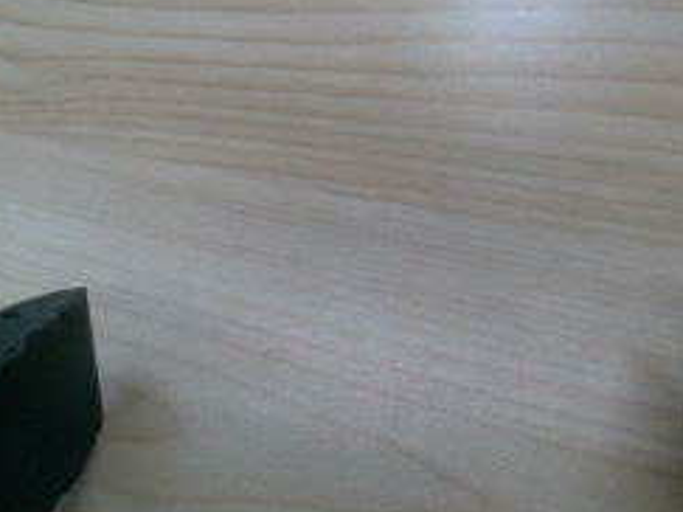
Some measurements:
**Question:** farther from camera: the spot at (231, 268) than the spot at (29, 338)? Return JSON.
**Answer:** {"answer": true}

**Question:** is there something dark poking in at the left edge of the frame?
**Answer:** Yes, a dark piece comes in at the lower left.

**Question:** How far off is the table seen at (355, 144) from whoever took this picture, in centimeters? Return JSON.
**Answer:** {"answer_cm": 12.2}

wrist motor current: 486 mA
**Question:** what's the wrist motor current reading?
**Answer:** The wrist motor current reads 486 mA.

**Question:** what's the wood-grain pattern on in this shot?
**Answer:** the flat surface below the camera

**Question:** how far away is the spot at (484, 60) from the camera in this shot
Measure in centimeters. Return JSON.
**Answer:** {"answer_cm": 13.2}

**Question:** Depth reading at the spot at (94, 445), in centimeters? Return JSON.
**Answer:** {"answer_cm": 9.6}

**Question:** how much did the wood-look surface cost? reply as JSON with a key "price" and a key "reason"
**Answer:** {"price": null, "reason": "can't tell the price from a photo"}

